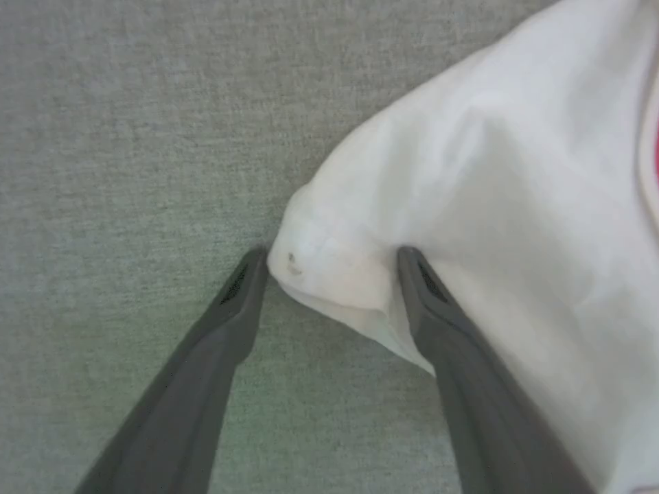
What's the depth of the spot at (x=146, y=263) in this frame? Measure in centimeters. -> 9.3 cm.
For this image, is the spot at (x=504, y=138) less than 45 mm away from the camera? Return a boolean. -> False
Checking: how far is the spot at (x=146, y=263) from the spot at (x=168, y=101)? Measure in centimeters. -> 4.4 cm.
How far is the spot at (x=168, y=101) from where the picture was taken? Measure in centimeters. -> 8.3 cm.
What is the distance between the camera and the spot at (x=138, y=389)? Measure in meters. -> 0.104 m.
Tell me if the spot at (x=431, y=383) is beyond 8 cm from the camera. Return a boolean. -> True
